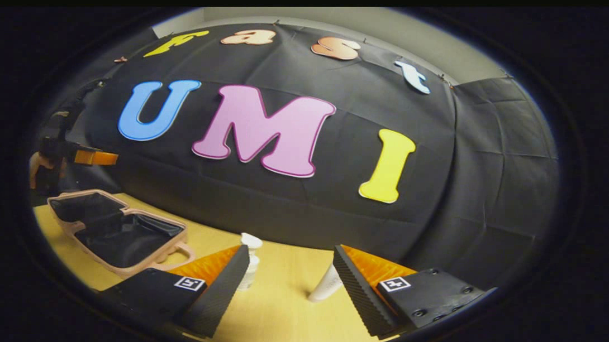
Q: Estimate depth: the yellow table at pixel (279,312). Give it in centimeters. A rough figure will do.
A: Looks like 21 centimeters.
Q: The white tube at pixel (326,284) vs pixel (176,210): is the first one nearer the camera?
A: Yep
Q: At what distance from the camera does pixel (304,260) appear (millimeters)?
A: Roughly 472 millimeters.
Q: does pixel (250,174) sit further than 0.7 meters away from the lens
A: Nope
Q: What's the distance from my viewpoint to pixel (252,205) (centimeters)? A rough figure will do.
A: I'd estimate 50 centimeters.
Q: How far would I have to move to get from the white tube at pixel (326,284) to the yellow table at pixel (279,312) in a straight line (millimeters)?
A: The distance is about 124 millimeters.
